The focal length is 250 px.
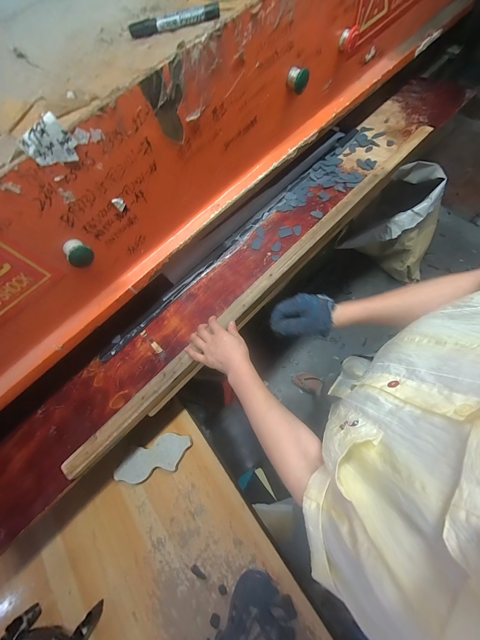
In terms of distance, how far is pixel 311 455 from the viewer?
31.1 cm

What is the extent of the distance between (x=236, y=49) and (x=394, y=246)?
109.2 centimetres

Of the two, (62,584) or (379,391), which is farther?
(62,584)

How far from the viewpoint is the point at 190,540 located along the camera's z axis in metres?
0.540

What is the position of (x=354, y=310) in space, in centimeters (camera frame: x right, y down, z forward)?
(18.9, -1.7, 40.6)

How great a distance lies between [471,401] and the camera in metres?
0.185

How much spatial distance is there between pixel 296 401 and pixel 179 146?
3.835 feet

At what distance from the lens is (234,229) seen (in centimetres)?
60.6

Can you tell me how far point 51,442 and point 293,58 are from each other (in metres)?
0.850

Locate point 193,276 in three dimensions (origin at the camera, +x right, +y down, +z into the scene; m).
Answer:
(-0.110, -0.105, 0.590)

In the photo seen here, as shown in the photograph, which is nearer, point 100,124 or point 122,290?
point 100,124

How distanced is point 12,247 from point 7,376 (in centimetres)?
24.4

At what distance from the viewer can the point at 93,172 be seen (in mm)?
333

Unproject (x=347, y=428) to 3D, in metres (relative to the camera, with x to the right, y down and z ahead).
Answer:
(0.119, 0.121, 0.274)

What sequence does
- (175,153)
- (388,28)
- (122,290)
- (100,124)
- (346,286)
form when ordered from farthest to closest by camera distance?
(346,286)
(388,28)
(122,290)
(175,153)
(100,124)

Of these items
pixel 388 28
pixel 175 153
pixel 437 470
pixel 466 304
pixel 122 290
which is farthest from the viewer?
pixel 388 28

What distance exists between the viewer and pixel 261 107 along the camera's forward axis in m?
0.458

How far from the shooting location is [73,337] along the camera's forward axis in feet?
1.504

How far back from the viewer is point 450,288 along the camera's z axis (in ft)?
1.160

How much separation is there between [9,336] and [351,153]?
867 millimetres

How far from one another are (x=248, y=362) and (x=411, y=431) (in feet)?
0.847

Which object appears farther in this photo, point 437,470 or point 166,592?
point 166,592

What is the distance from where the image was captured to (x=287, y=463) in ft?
1.013
